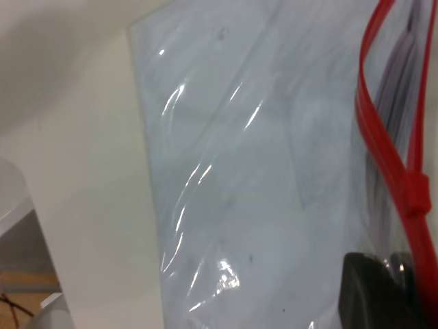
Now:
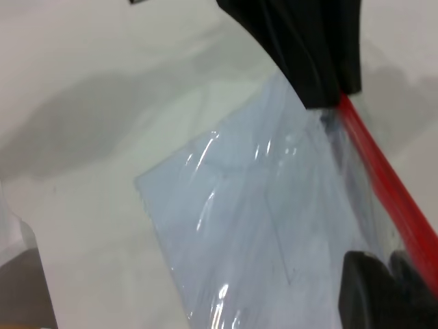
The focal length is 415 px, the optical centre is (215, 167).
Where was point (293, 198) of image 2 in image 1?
[320, 102]
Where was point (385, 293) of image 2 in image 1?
on the gripper
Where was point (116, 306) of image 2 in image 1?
[119, 250]
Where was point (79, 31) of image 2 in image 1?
out of view
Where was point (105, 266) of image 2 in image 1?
[103, 206]
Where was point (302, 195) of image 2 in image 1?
[330, 97]
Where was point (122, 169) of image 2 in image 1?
[112, 93]
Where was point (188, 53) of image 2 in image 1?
out of view
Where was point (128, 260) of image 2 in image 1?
[128, 198]
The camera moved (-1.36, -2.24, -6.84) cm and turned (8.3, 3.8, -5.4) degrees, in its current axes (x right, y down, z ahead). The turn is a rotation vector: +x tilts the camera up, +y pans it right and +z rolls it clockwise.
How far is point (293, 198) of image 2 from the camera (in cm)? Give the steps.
In image 1: (320, 102)
Lens distortion: small
With the camera's turn undone = (320, 102) rotated by (-8.3, -3.8, 5.4) degrees = (293, 172)
Shift in y = 172 - 198 = -26 px
Pixels from centre = 172 - 167 = 5 px
Depth = (focal length * move down - pixels from centre * move ahead) / shift = (415 * (-2.24) - 5 * (-6.84)) / (-26) = (-929.6 - (-34.2)) / (-26) = -895.4 / (-26) = 34.4 cm
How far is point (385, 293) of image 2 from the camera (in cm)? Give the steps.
In image 1: it moves with the camera, so can't triangulate
Depth: about 9.8 cm
